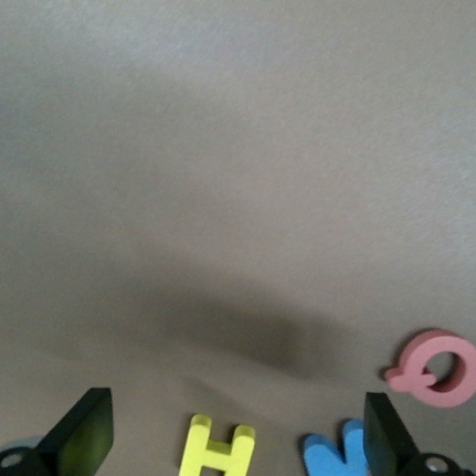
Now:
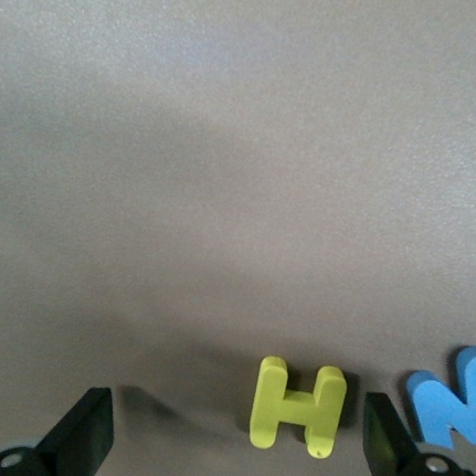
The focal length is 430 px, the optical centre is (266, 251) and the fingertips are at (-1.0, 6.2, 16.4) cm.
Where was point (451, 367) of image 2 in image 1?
[338, 433]
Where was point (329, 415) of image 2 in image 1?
[239, 465]
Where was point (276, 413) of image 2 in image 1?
[200, 459]
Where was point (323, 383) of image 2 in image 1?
[237, 440]
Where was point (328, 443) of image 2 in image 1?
out of view
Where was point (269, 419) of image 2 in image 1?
[194, 463]
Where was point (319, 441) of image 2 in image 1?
out of view
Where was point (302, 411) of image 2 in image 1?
[219, 459]
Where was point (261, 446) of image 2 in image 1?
out of view
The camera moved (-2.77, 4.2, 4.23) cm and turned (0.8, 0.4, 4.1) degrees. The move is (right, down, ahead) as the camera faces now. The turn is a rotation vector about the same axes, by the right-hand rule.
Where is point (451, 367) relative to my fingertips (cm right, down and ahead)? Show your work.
In image 1: (338, 433)
Lens distortion: small
With the camera's turn undone = (338, 433) rotated by (-0.8, -0.4, -4.1) degrees = (348, 434)
Disparity in x = 348 - 451 = -103 px
Pixels from centre = 348 - 266 = 82 px
Depth = (focal length × move right - pixels from centre × move ahead) / disparity = (430 × (-2.77) - 82 × 4.23) / (-103) = (-1191.1 - 346.86) / (-103) = -1537.96 / (-103) = 14.9 cm
Right of the camera = (x - centre x) × depth / focal length = (451 - 266) × 14.9 / 430 = 6.4 cm
Down from the camera = (y - centre y) × depth / focal length = (367 - 251) × 14.9 / 430 = 4.0 cm
Offset = (right, down, depth) - fingertips = (6.4, 4.0, 14.9) - (-1.0, 6.2, 16.4) = (7.4, -2.2, -1.5) cm
If I closed now, would that point be between the fingertips? no
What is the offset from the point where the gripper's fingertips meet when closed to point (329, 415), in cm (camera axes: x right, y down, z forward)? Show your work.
In image 1: (239, 465)
Lens distortion: small
With the camera's turn undone = (239, 465) rotated by (-0.8, -0.4, -4.1) degrees = (251, 474)
Disparity in x = 251 - 329 = -78 px
Pixels from centre = 251 - 266 = -15 px
Depth = (focal length × move right - pixels from centre × move ahead) / disparity = (430 × (-2.77) - (-15) × 4.23) / (-78) = (-1191.1 - (-63.45)) / (-78) = -1127.65 / (-78) = 14.5 cm
Right of the camera = (x - centre x) × depth / focal length = (329 - 266) × 14.5 / 430 = 2.1 cm
Down from the camera = (y - centre y) × depth / focal length = (415 - 251) × 14.5 / 430 = 5.5 cm
Offset = (right, down, depth) - fingertips = (2.1, 5.5, 14.5) - (-1.0, 6.2, 16.4) = (3.1, -0.7, -1.9) cm
If I closed now, would that point be between the fingertips? maybe
